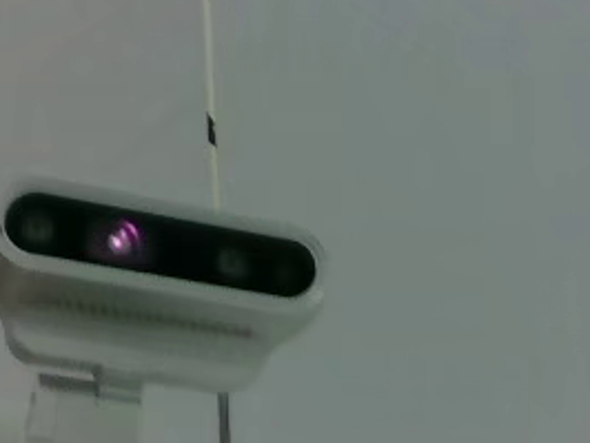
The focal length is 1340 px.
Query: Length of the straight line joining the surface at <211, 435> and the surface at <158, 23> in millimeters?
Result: about 225mm
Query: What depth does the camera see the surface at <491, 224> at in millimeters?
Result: about 738mm
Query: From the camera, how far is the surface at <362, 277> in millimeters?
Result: about 736mm
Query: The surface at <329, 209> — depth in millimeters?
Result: about 729mm
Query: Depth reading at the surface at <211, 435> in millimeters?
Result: about 743mm
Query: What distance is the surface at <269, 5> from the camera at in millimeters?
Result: about 713mm
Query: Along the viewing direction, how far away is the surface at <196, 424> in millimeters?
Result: about 741mm
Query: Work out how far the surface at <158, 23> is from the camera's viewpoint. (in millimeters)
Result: about 709mm
